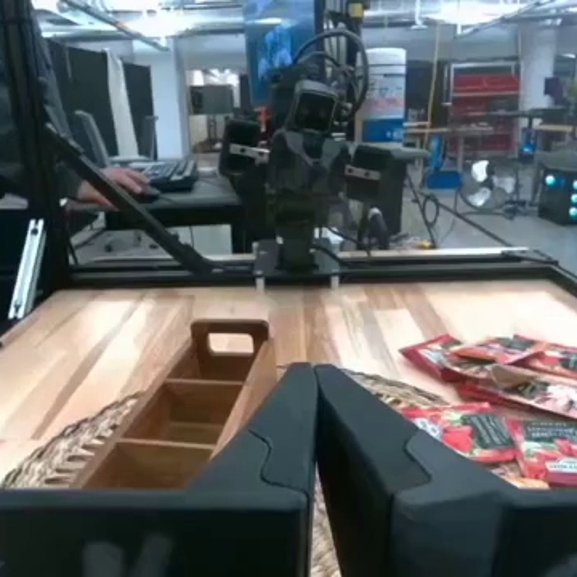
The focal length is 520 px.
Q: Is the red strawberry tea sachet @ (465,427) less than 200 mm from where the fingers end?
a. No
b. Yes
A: a
